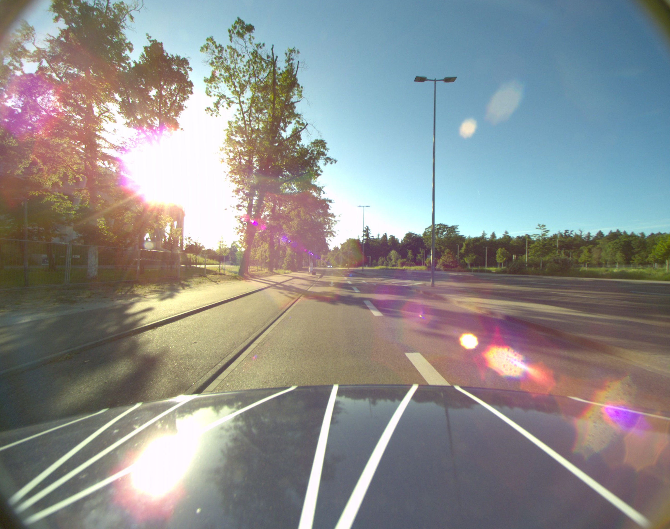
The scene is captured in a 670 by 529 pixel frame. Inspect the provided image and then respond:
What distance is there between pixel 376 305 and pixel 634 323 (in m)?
6.93

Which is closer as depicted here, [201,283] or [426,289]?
[426,289]

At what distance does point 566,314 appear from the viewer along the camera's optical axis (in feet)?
22.1

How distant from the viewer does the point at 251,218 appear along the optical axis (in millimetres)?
20550

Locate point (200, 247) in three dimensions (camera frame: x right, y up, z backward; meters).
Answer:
(-24.23, 3.58, -42.09)

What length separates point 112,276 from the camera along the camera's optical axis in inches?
709

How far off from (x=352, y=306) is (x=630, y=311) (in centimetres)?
893

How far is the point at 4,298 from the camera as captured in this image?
8.11 meters

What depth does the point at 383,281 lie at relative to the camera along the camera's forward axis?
2135cm

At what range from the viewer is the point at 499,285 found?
1634cm

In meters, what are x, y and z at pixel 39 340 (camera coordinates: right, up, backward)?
(-5.66, -1.41, -4.48)

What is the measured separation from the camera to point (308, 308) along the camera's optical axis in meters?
9.19

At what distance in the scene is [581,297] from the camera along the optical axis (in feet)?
33.5

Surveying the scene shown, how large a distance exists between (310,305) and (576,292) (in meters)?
13.3

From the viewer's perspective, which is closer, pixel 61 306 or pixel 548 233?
pixel 61 306

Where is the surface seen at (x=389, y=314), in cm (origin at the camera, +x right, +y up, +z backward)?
(175, -155, -775)

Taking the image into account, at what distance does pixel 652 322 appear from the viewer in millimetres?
6071

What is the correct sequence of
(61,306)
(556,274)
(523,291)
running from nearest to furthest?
(61,306)
(523,291)
(556,274)

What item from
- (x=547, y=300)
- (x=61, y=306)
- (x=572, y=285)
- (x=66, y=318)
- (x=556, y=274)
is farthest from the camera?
(x=556, y=274)

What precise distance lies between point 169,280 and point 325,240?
45.3 metres

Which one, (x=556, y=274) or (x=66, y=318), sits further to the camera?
(x=556, y=274)

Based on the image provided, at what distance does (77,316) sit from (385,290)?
12457mm

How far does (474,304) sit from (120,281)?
64.7ft
